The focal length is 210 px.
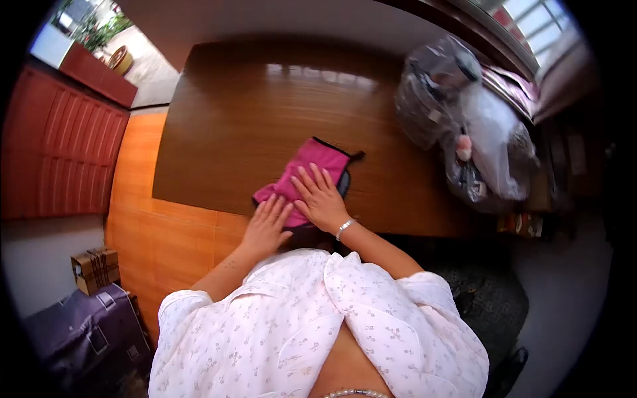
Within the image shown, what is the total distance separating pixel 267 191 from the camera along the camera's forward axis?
0.506 m

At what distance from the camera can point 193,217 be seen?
4.156 ft

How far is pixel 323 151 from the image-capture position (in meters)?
0.516

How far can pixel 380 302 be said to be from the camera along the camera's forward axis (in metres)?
0.216

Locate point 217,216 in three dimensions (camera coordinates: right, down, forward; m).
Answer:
(-0.641, 0.143, 1.330)

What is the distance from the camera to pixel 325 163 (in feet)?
1.701

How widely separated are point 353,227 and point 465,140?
0.401 meters

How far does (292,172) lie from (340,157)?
0.131 m

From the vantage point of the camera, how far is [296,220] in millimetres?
507

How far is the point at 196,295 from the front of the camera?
0.942 ft

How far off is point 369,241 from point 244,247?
0.283 m

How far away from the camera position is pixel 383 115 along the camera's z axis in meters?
0.524

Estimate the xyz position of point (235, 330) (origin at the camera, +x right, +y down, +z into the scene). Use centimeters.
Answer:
(-8.1, 14.6, 17.6)

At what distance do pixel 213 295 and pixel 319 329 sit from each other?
27.2 cm

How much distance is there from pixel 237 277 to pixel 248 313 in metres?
0.184

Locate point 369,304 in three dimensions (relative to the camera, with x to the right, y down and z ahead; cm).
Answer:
(7.2, 13.1, 21.5)

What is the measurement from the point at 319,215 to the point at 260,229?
142 millimetres

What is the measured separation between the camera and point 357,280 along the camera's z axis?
26.7cm
